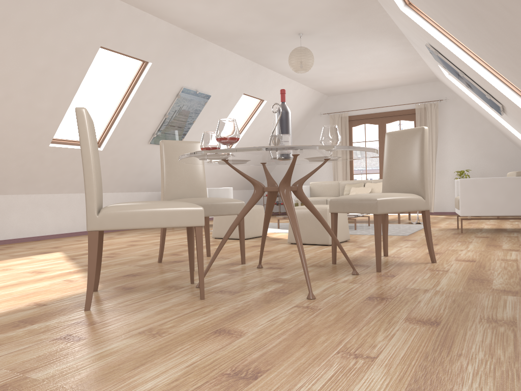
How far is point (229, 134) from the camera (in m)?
2.415
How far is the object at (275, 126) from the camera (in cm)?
277.6
